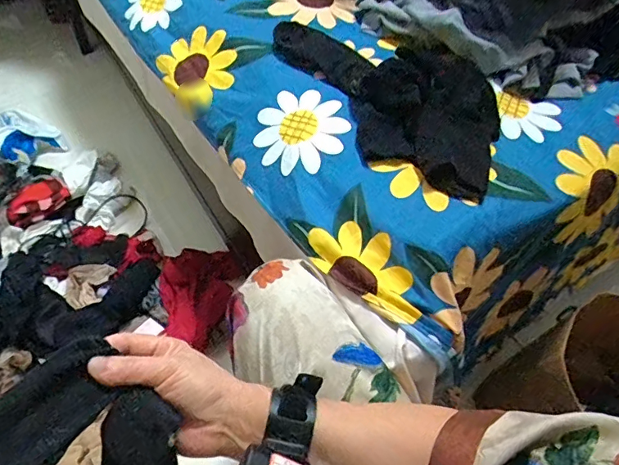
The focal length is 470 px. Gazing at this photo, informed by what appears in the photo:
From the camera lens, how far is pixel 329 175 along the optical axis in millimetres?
575

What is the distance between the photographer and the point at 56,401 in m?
0.328

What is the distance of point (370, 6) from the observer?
0.737 metres

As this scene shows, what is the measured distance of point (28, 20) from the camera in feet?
5.317

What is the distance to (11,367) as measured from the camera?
0.870 metres

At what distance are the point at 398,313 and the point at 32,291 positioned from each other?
76.7 centimetres

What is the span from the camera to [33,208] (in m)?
1.098

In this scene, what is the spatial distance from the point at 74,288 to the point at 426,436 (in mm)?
823

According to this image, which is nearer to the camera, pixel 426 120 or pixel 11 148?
pixel 426 120

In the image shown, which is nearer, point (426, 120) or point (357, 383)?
point (357, 383)

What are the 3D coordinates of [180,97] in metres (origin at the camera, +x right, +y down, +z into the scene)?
(-0.201, -0.212, 0.740)

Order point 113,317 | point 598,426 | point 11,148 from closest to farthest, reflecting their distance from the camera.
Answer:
point 598,426, point 113,317, point 11,148

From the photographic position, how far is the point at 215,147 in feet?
2.256

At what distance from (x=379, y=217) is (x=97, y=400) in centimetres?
33.0

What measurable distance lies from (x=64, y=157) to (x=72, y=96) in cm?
54.9

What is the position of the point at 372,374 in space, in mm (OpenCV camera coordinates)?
(62, 138, 462)

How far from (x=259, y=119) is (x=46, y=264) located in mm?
607

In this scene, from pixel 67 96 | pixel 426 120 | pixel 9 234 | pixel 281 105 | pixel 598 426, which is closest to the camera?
pixel 598 426

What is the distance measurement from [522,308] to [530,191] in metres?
0.269

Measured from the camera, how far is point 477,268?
53.4 centimetres

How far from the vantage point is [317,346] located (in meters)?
0.456

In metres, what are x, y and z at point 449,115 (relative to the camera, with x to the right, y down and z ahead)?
(0.166, -0.140, 0.564)

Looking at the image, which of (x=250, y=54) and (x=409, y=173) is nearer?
(x=409, y=173)
